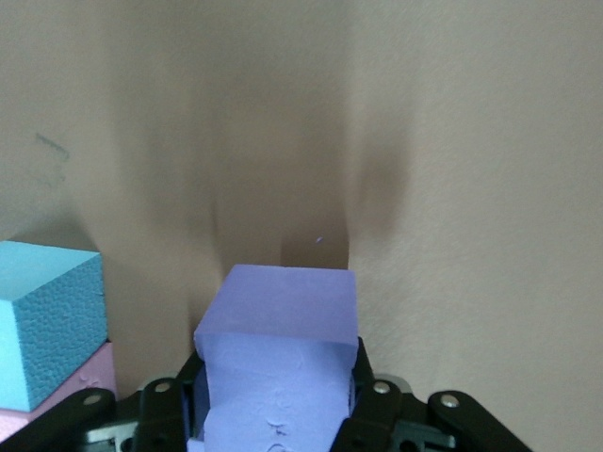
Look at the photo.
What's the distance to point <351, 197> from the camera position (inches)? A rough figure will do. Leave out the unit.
7
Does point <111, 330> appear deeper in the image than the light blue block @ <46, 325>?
Yes
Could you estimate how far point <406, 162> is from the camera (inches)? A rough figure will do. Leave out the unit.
7
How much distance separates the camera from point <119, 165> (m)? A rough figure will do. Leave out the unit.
0.19
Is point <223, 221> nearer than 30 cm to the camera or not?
Yes
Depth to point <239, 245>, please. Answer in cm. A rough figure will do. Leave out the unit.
20
